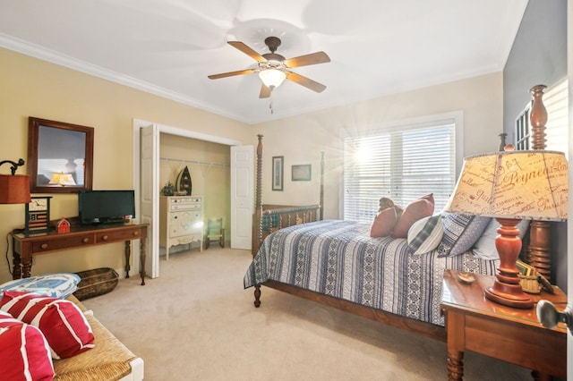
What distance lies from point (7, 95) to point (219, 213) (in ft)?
11.5

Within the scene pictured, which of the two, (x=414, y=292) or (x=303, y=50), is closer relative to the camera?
(x=414, y=292)

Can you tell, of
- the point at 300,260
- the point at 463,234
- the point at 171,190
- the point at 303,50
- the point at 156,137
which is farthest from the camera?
the point at 171,190

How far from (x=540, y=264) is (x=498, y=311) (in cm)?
52

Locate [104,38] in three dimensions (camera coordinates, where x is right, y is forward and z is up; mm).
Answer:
(-1808, 2469, 1515)

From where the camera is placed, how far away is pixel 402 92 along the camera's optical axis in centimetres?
361

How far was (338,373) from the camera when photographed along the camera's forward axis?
1.60 m

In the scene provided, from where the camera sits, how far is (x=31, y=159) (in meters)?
2.64

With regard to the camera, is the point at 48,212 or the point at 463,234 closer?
the point at 463,234

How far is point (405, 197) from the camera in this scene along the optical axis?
363 centimetres

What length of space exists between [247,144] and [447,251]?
4.33 meters

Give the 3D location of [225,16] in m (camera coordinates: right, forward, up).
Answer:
(-0.53, 2.15, 1.51)

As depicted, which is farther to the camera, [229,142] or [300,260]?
[229,142]

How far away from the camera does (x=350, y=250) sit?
1.99 m

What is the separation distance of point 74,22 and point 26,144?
54.1 inches

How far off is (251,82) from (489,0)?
261 centimetres

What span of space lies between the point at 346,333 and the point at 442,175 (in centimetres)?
247

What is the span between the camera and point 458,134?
10.5 ft

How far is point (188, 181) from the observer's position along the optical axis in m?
4.63

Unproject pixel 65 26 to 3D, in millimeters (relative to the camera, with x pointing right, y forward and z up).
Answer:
(-2043, 2303, 1521)

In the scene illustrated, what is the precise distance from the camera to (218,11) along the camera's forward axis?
209 centimetres

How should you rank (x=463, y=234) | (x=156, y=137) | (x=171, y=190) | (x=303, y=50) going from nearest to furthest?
1. (x=463, y=234)
2. (x=303, y=50)
3. (x=156, y=137)
4. (x=171, y=190)

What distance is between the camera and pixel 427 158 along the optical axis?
3457mm
